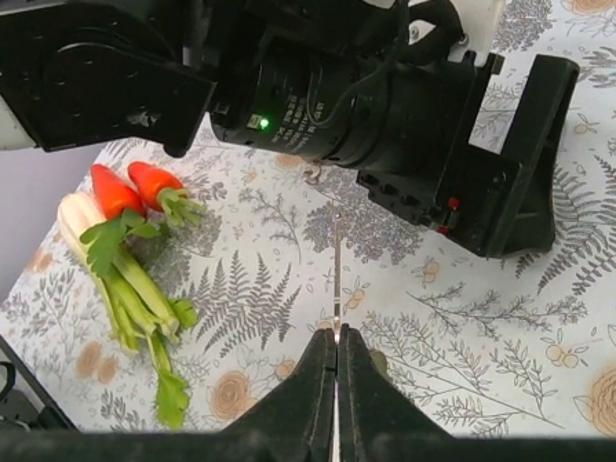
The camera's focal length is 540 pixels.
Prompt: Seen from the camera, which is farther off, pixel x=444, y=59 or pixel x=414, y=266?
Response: pixel x=414, y=266

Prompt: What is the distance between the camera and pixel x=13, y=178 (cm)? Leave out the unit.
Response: 77.5

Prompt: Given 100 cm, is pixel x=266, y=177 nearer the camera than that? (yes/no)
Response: yes

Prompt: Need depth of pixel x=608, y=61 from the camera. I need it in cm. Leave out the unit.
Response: 37.9

